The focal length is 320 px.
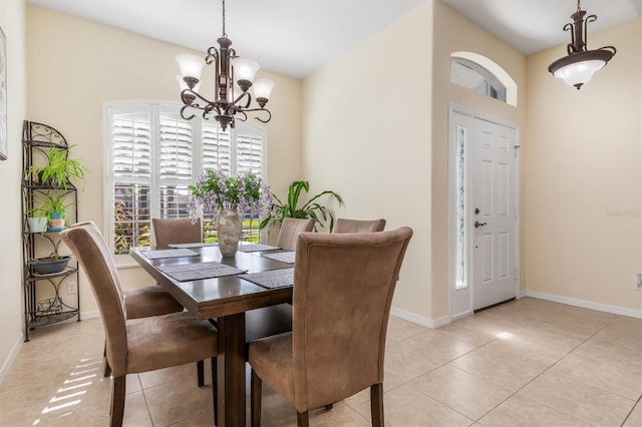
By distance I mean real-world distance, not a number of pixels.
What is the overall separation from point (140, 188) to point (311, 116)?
245cm

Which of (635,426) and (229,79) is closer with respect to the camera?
(635,426)

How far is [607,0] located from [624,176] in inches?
66.9

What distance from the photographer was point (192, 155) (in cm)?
388

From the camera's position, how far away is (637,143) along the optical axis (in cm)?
325

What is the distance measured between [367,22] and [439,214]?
2.14 m

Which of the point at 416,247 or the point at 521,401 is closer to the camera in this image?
the point at 521,401

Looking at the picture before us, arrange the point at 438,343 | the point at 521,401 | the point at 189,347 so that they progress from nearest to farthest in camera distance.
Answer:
the point at 189,347 → the point at 521,401 → the point at 438,343

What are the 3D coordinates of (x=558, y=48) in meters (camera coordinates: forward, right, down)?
(3.79, 2.79, -1.94)

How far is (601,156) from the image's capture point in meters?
3.48

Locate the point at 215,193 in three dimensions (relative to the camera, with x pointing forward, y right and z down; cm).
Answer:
(214, -70, -13)

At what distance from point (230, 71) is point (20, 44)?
1.90 metres

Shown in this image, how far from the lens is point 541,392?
1957 millimetres

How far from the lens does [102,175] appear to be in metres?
3.35

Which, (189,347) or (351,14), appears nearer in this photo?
(189,347)

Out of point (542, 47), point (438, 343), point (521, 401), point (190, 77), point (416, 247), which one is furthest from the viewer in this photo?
point (542, 47)

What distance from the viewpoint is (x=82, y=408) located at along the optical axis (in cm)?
179

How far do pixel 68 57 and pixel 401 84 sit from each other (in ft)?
11.0

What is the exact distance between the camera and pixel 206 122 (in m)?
3.97

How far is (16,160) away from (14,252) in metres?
0.74

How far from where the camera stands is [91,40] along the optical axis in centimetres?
331

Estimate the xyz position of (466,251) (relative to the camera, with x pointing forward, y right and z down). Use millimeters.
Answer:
(3420, 1549, 399)

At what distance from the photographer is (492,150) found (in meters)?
3.69
